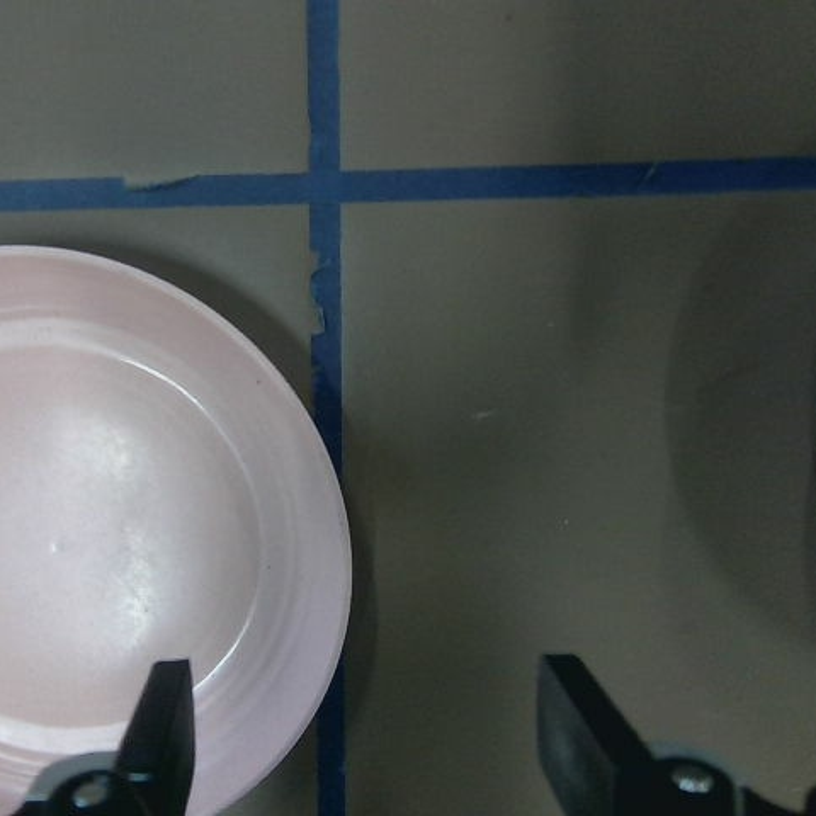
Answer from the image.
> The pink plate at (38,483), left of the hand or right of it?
Left.
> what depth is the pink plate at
10.7 inches.
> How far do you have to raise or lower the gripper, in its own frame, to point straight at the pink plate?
0.8 inches up.
